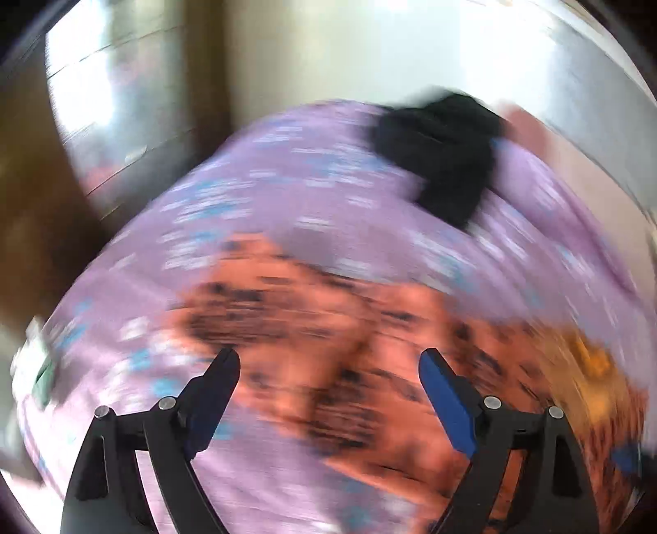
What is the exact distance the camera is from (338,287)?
0.674 ft

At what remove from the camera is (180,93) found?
1.573ft

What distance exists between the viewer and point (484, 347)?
0.597 feet

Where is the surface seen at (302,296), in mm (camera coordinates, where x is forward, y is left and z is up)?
(196, 19, -11)

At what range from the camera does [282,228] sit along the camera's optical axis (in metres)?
0.268

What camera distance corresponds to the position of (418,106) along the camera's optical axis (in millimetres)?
397

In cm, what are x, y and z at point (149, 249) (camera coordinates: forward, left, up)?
(23.6, 20.5, 3.8)

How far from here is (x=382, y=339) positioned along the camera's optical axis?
184mm

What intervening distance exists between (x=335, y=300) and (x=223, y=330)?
0.286 ft

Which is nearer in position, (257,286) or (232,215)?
(257,286)

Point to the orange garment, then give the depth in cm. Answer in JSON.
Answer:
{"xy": [349, 349], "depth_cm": 17.7}

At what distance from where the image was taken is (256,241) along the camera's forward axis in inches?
8.71

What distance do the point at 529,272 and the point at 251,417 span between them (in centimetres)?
35.9

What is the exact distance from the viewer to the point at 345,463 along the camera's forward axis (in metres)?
0.131

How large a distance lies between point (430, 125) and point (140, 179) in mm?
721

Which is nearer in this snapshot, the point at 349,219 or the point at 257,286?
the point at 257,286

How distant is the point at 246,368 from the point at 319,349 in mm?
50

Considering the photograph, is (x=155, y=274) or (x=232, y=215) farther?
(x=232, y=215)
